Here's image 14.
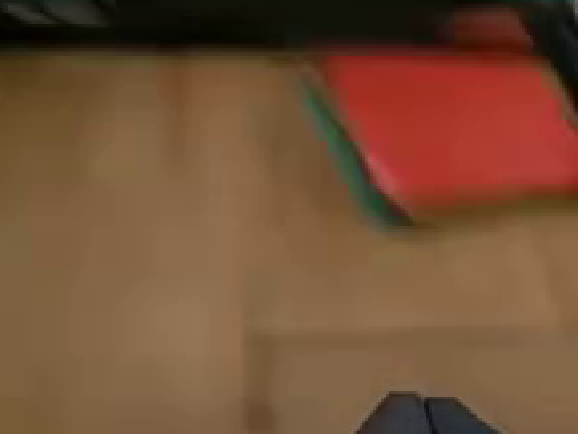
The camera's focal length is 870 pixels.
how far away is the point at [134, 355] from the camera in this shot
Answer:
roughly 37.7 centimetres
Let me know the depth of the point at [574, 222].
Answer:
roughly 44.6 centimetres
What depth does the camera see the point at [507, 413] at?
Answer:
roughly 31.1 centimetres
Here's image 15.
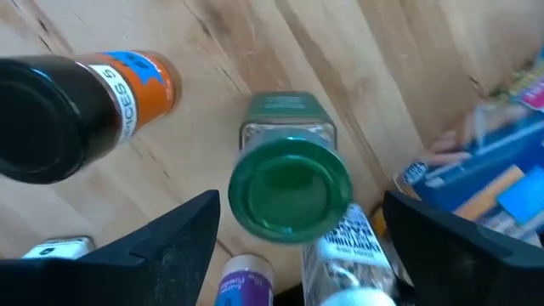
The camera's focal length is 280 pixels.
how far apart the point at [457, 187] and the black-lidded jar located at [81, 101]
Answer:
roughly 19.7 centimetres
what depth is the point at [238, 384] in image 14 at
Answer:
roughly 36.9 centimetres
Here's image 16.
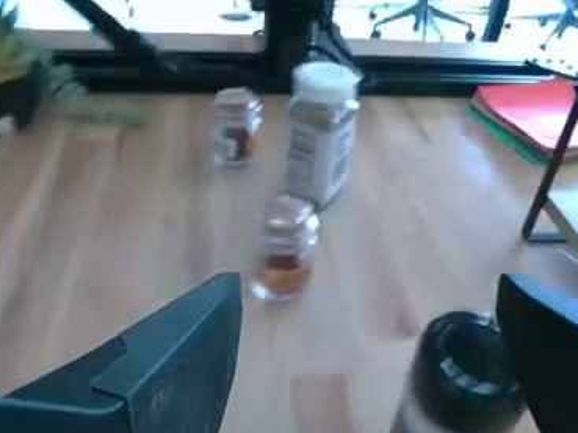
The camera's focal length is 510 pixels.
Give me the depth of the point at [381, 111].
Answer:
roughly 55.6 centimetres
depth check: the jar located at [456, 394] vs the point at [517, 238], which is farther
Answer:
the point at [517, 238]
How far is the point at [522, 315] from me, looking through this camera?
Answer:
roughly 9.2 centimetres
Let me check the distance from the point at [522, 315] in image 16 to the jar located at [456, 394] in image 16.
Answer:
roughly 8.9 centimetres
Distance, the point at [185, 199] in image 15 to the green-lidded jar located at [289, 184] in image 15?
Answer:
roughly 14.9 centimetres
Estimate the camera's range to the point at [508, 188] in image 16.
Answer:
roughly 45.2 centimetres
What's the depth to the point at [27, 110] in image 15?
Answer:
roughly 9.1 centimetres
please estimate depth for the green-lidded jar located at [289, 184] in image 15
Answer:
roughly 10.0 centimetres
